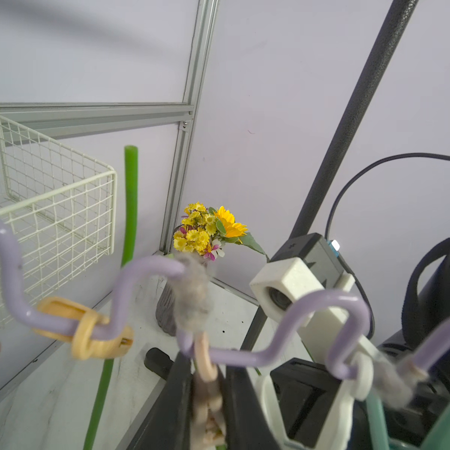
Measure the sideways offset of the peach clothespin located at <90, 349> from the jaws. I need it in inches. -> 1.4in left.
